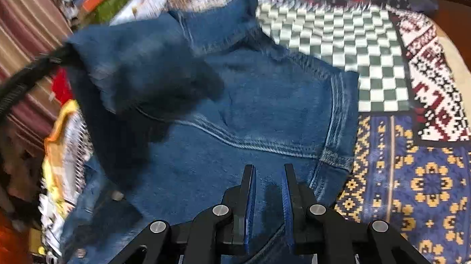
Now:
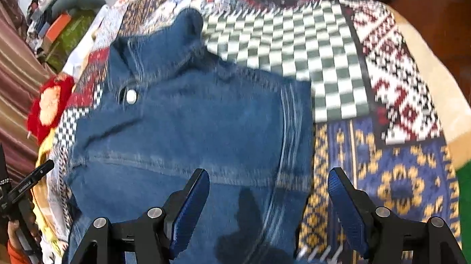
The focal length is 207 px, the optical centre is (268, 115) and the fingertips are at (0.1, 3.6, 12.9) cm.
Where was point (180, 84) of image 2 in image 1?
[231, 60]
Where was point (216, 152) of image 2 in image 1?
[264, 125]
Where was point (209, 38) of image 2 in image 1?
[262, 22]
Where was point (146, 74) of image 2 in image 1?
[196, 48]
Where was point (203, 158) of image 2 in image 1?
[252, 129]
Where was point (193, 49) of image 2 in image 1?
[249, 29]
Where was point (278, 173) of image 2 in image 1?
[323, 150]
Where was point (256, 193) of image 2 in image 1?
[301, 167]
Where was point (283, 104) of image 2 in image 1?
[333, 89]
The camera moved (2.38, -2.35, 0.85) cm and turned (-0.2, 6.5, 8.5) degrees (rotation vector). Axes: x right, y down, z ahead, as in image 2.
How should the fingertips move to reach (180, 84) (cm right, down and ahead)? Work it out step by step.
Match in image 1: (231, 60)
Lens distortion: too large to triangulate
Depth by eye: about 24.2 cm
Right of the camera: about -11.0 cm
Down from the camera: about -3.9 cm
From the fingertips = (right, down, depth) - fingertips = (-11.0, -3.9, 24.2) - (0.1, 3.6, 12.9) = (-11.1, -7.5, 11.3) cm
Between the fingers? no
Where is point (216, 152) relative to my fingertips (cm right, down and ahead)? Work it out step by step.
Match in image 1: (264, 125)
Lens distortion: small
Without the rotation = (264, 125) rotated by (0.2, -6.5, -8.5) degrees = (242, 127)
Disparity in x = 242 - 216 = 26 px
Pixels from centre = 242 - 268 = -26 px
Depth = (focal length * move right - pixels from centre * move ahead) / disparity = (207 * 2.38 - (-26) * 0.85) / 26 = (492.66 - (-22.1)) / 26 = 514.76 / 26 = 19.8 cm
Right of the camera = (x - centre x) * depth / focal length = (216 - 268) * 19.8 / 207 = -5.0 cm
Down from the camera = (y - centre y) * depth / focal length = (152 - 115) * 19.8 / 207 = 3.5 cm
From the fingertips = (right, down, depth) - fingertips = (-5.0, 3.5, 19.8) - (0.1, 3.6, 12.9) = (-5.1, -0.1, 6.9) cm
Between the fingers? no
